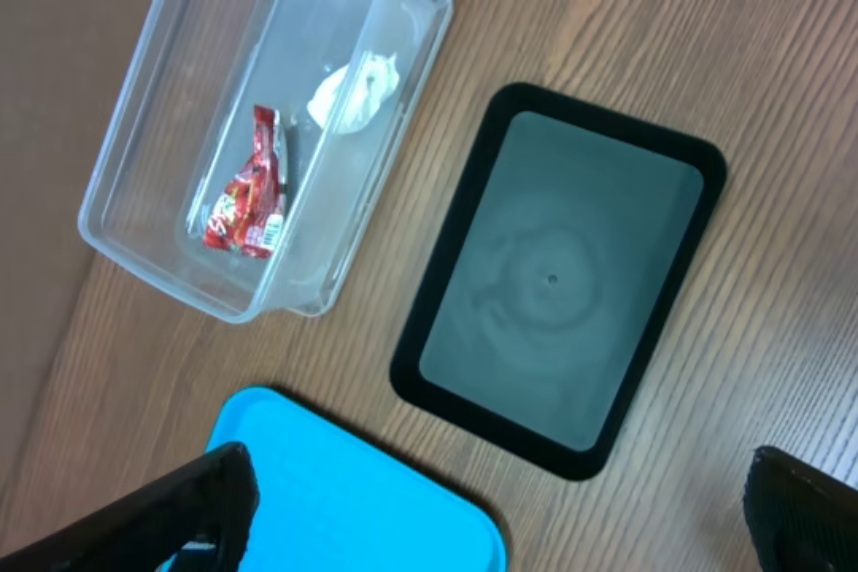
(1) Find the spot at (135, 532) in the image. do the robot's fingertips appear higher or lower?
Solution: higher
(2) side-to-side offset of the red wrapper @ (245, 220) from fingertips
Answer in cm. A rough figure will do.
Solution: 23cm left
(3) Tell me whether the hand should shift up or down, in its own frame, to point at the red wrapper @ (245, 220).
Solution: down
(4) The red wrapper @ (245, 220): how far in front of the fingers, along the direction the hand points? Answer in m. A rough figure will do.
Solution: 0.37m
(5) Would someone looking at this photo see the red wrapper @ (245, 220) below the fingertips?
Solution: no
